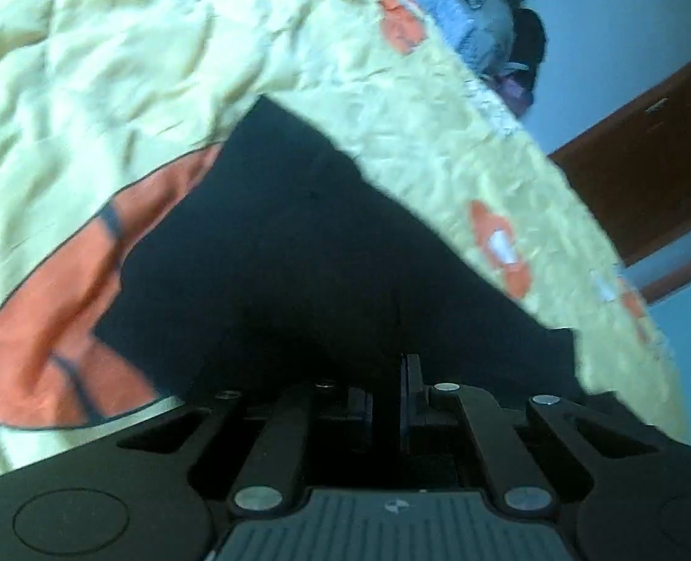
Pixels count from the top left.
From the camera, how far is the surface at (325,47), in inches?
It's roughly 13.3 in from the lens.
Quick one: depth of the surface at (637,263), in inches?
Maybe 94.2 in.
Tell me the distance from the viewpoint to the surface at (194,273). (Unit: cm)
Close to 17.1 cm.
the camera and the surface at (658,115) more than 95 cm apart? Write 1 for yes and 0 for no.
1
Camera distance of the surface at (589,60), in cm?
Roughly 199.9 cm.
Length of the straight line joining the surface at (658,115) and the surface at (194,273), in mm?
About 2683 mm.
